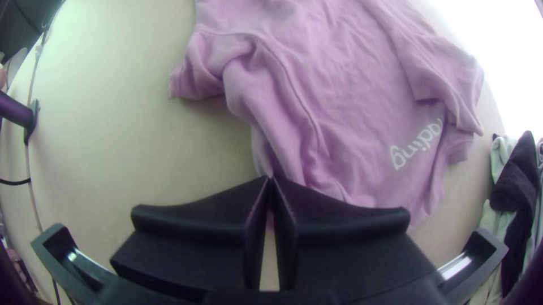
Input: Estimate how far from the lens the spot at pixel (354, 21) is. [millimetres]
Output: Roughly 159 mm.
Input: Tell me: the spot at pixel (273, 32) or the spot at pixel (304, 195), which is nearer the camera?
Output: The spot at pixel (304, 195), it seems.
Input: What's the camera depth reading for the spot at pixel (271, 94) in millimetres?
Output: Roughly 109 mm from the viewpoint.
